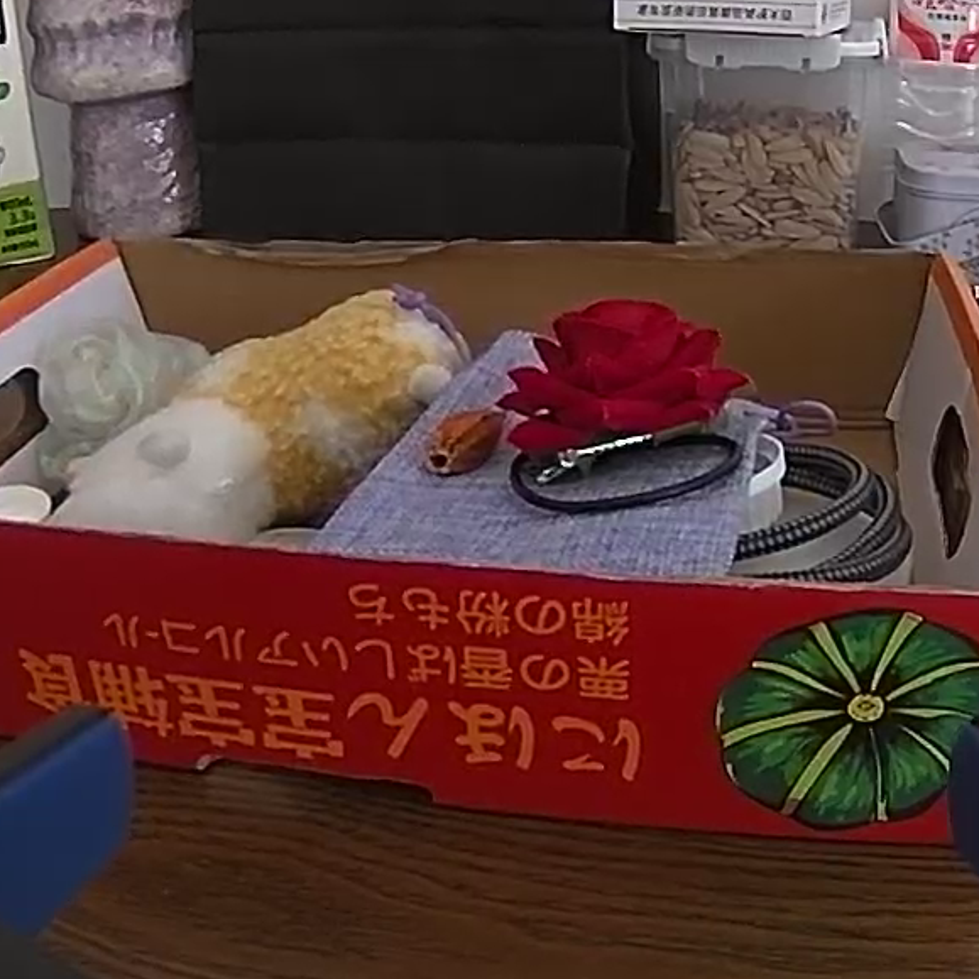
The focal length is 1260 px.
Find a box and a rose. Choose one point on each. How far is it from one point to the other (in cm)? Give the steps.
Box: at (479, 687), depth ≈ 26.4 cm
Rose: at (621, 367), depth ≈ 30.1 cm
Difference across the image ≈ 7.7 cm
Depth difference = 30.1 − 26.4 = 3.7 cm
Total distance = √(difference across the image² + depth difference²) = √(7.7² + 3.7²) = 8.5 cm
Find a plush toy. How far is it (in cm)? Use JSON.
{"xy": [283, 420], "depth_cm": 36.9}
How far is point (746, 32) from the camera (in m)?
0.56
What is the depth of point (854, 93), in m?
0.62
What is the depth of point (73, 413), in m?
0.40
